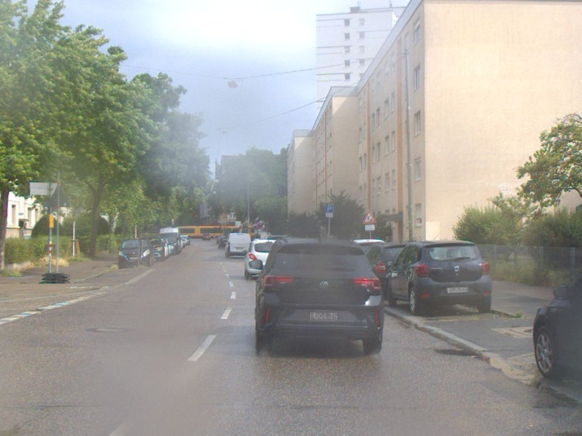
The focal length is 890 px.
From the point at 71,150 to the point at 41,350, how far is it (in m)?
24.9

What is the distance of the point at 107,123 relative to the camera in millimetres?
35187

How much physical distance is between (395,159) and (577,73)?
1584 centimetres

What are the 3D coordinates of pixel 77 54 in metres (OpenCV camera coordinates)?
(-7.96, -5.82, 33.87)

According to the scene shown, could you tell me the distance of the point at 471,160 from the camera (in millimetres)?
53851

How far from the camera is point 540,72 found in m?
54.1

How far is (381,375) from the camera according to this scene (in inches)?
448

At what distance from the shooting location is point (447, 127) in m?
53.8

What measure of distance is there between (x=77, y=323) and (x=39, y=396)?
7250mm

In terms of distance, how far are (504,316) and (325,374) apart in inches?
283

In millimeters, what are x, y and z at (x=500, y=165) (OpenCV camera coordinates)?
(12691, -3044, 53926)

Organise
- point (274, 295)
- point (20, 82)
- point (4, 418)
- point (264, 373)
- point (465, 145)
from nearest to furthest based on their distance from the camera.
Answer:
point (4, 418) → point (264, 373) → point (274, 295) → point (20, 82) → point (465, 145)

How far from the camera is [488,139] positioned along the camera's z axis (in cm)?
5393

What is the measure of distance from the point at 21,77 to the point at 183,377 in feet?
90.1

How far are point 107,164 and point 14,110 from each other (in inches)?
161

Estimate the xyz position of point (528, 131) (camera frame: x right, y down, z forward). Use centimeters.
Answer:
(1441, -497, 5401)

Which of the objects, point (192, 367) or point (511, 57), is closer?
point (192, 367)

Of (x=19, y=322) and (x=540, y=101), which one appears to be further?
(x=540, y=101)

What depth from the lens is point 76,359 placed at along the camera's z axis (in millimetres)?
11352

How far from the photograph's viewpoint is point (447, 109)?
177 feet

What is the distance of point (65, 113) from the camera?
116ft

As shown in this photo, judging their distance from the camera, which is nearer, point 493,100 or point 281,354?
point 281,354

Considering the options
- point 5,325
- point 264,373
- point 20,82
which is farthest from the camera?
point 20,82
